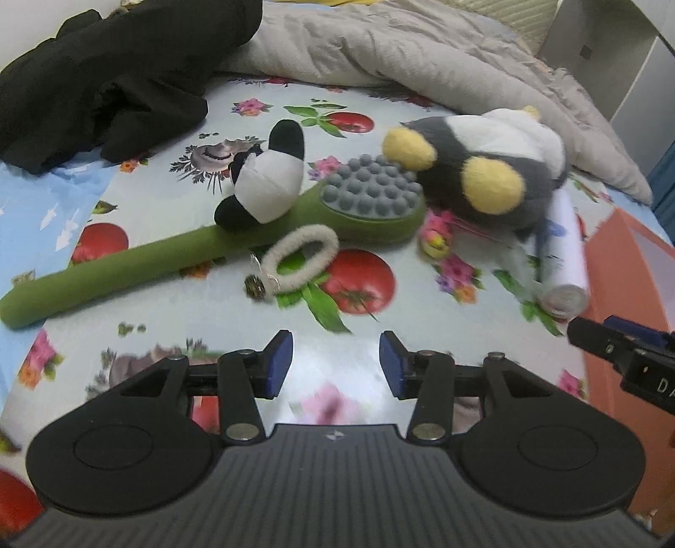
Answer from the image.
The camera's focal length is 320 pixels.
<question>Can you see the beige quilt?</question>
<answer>Yes</answer>
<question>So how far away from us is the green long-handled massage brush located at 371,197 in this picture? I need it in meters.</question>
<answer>0.27</answer>
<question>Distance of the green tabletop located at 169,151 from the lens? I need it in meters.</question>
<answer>Not in view</answer>
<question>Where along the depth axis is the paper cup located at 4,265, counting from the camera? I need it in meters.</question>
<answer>No paper cup in view</answer>
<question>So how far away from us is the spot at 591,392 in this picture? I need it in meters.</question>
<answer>0.24</answer>
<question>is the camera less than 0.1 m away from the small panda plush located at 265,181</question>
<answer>No</answer>
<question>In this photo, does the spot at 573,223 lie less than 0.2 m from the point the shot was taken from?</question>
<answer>No</answer>
